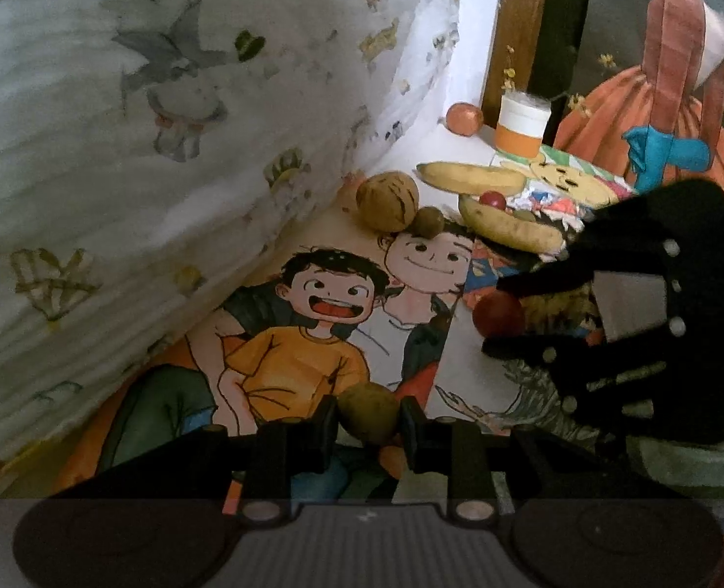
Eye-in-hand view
(1) Give an estimate of the distance between the big white printed pillow at 144,174 and the cartoon-printed mat at 316,321. No need to be exact.
Solution: Roughly 0.14 m.
(2) Would you say the small brown fruit at 429,221 or the cartoon-printed mat at 316,321 is farther from the camera?
Solution: The small brown fruit.
(3) Please compute the straight-line distance between the small brown fruit at 429,221 and the orange-red fruit at 464,118. No need to be exact.
Solution: Roughly 0.36 m.
(4) When you look at this photo, can you tell me which of the two, the big white printed pillow at 144,174 or the striped tan melon at 387,201, is positioned farther away from the camera that took it?
Solution: The striped tan melon.
(5) Tell me which of the orange-red fruit at 464,118 and the small brown-green round fruit at 368,414 is more distant from the lens.
Solution: The orange-red fruit.
(6) Say which is nearer to the lens: pixel 396,405 or pixel 437,195.
Solution: Pixel 396,405.
(7) At what distance from the camera does pixel 640,138 appear? No need to be exact.
Solution: Roughly 0.62 m.
(8) How far is pixel 369,494 from where the picture was taken? No need to be exact.
Solution: Roughly 0.15 m.
